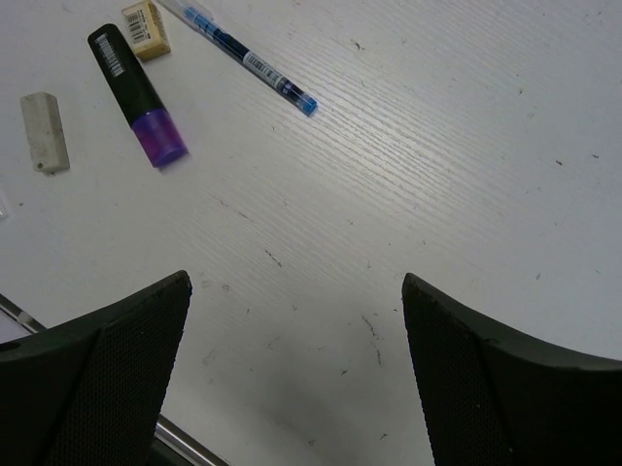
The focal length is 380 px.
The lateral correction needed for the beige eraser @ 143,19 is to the left.
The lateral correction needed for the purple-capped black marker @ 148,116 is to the left.
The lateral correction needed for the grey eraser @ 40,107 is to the left.
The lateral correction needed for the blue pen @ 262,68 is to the left.
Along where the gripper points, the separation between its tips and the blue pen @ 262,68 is 17 centimetres.
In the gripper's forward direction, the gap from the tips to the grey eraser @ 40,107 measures 16 centimetres.
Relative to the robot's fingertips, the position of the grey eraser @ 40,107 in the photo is higher.
